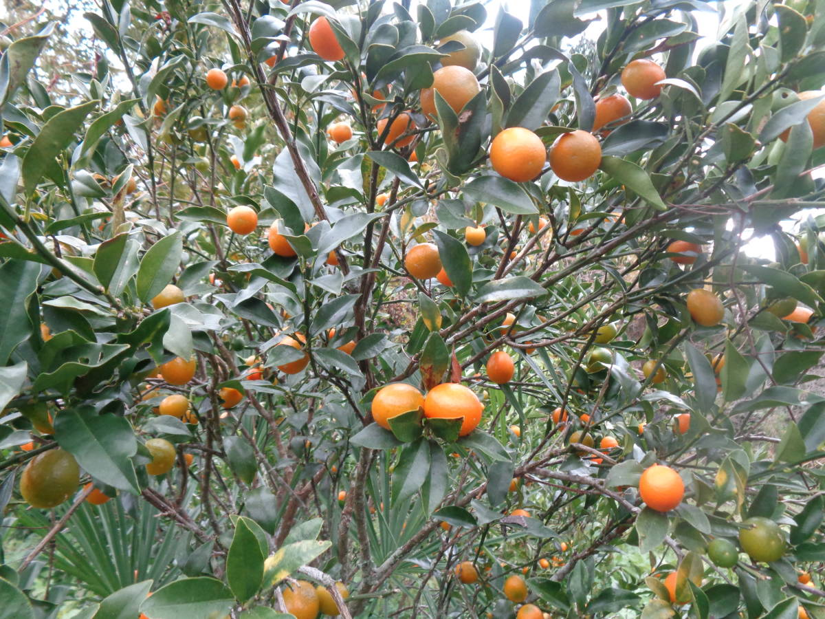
Work out how far the orange fruit on branch at pixel (454, 405) is from the camera's viewpoint. [centimetres] Answer in a sentence. Answer: Relative to the camera, the orange fruit on branch at pixel (454, 405) sits at a depth of 29.8 centimeters.
What's the length of the vector from the green leaf at pixel (52, 144) to the orange fruit on branch at pixel (454, 405), in centimetres? Answer in a sentence. Answer: A string stretched from the green leaf at pixel (52, 144) to the orange fruit on branch at pixel (454, 405) would measure 23.4 centimeters.
Between the spot at pixel (559, 20) and the spot at pixel (73, 421), which is nearer the lens? Answer in a sentence. Answer: Of the two, the spot at pixel (73, 421) and the spot at pixel (559, 20), the one nearest the camera is the spot at pixel (73, 421).
please estimate depth for the green leaf at pixel (52, 144)
[centimetres] Answer in a sentence. Answer: The camera sees the green leaf at pixel (52, 144) at a depth of 26.1 centimeters.
Find the distance between the spot at pixel (105, 428) and the camera. [centimetres] Answer in a sentence. Answer: The camera's distance to the spot at pixel (105, 428) comes out to 27.7 centimeters.
Not the pixel distance, the real one: how far is the spot at pixel (559, 20) from the spot at pixel (708, 490), in centimetres? Answer in a sentence. Answer: Between the spot at pixel (559, 20) and the spot at pixel (708, 490), the distance is 29.3 centimeters.
How far is the spot at pixel (73, 421) to the spot at pixel (105, 428), in centimetres? Answer in a sentence. Answer: The spot at pixel (105, 428) lies at a distance from the spot at pixel (73, 421) of about 1.6 centimeters.
the depth at the spot at pixel (708, 490), in centimetres? Answer in a sentence. Answer: From the viewpoint of this photo, the spot at pixel (708, 490) is 33.7 centimeters away.
